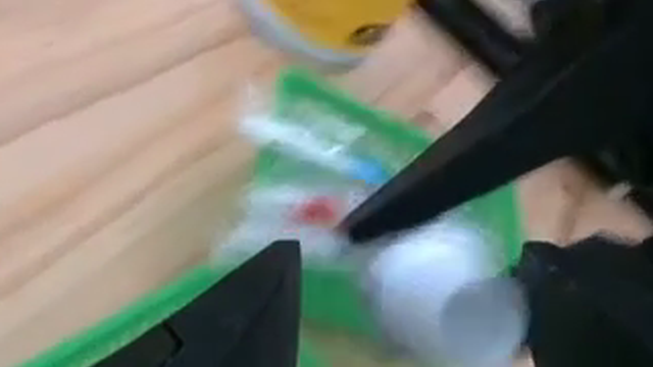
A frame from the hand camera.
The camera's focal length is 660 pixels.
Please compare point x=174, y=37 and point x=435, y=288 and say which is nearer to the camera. Point x=435, y=288
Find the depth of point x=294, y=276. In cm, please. Approx. 10.1 cm
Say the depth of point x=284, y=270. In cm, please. Approx. 9.6 cm
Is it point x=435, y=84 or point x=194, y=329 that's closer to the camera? Point x=194, y=329
